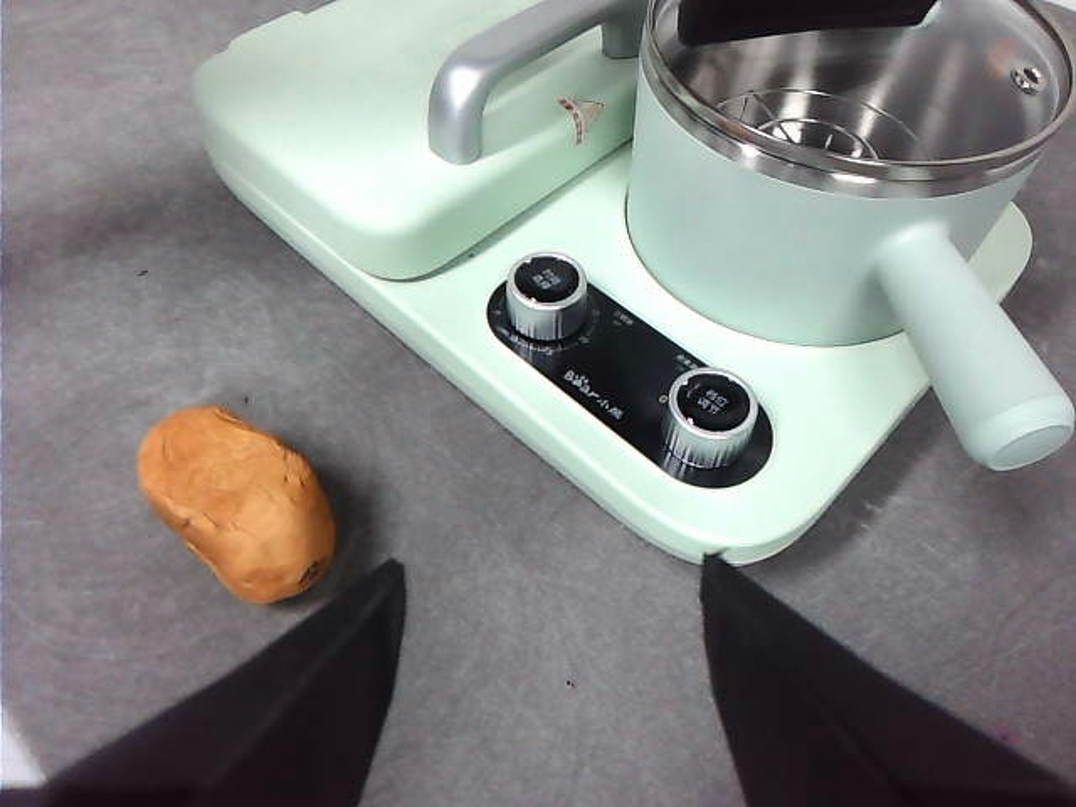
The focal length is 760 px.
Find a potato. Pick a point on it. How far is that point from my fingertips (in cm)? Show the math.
Where the fingertips would meet: pixel (557, 583), depth ≈ 12.3 cm
Potato: pixel (241, 496), depth ≈ 28.2 cm
Ahead = object depth - fingertip depth = 28.2 - 12.3 = 15.9 cm
Right of the fingertips ≈ -11.6 cm
Down from the fingertips ≈ 0.6 cm
Distance = √(ahead² + right² + down²) = √(15.9² + (-11.6)² + 0.6²) = 19.7 cm
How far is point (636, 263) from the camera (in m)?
0.341
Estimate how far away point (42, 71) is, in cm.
51.4
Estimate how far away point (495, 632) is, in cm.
29.9
